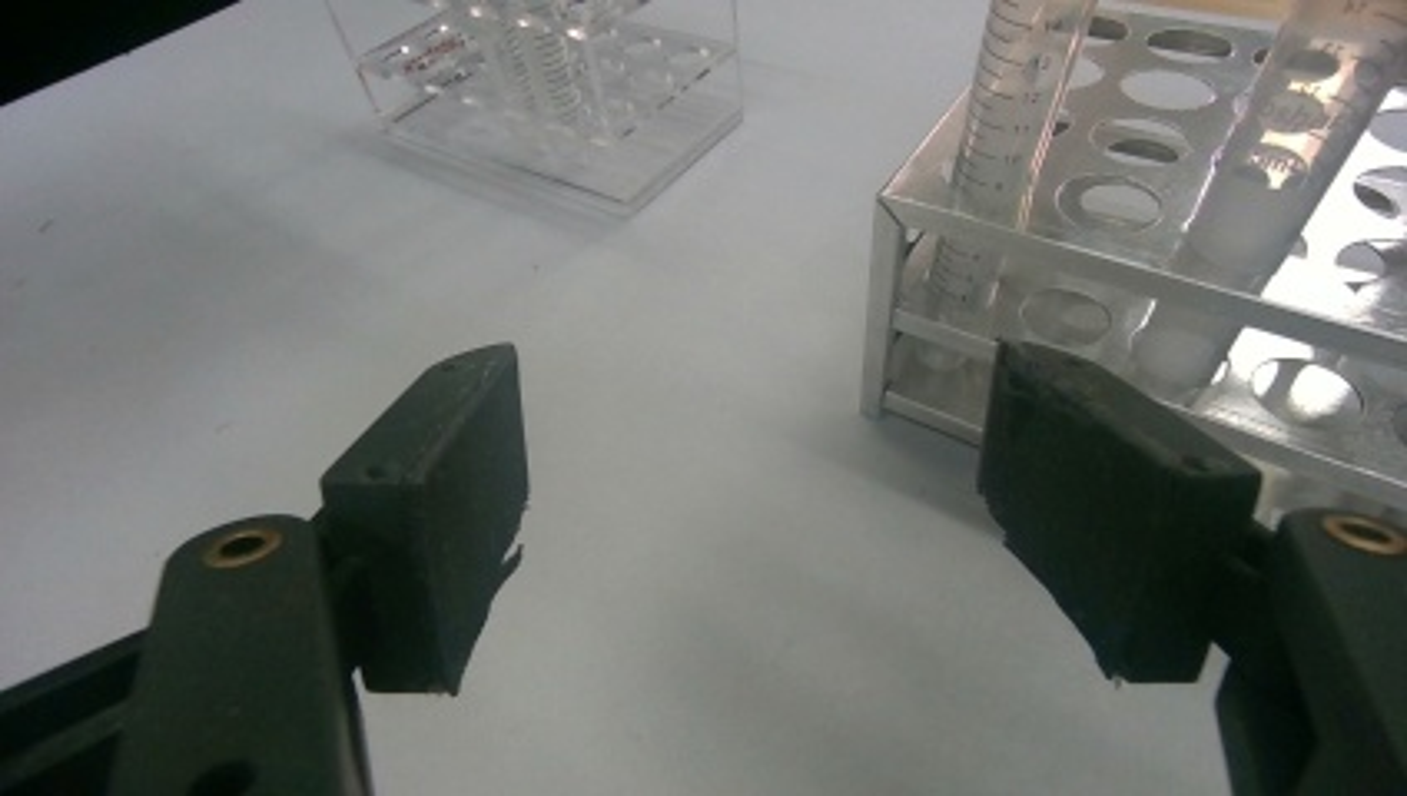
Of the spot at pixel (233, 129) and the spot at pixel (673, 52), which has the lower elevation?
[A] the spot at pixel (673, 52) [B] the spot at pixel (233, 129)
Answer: B
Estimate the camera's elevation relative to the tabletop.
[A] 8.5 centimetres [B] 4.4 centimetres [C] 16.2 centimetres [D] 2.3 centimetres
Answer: C
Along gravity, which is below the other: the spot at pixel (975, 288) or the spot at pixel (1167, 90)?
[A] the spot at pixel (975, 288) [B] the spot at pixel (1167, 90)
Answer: A
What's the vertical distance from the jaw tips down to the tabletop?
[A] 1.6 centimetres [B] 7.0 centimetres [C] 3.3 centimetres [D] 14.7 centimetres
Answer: B
